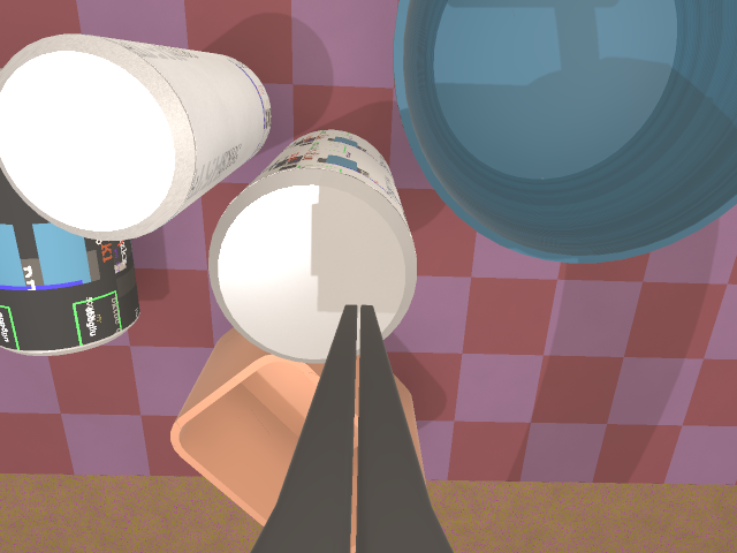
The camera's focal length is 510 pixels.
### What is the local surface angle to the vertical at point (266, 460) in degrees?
0

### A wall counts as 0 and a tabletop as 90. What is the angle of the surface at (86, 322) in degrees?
47

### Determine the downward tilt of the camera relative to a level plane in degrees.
68

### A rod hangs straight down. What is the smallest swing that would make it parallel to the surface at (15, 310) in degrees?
85

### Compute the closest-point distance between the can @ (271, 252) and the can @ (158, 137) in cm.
0.9

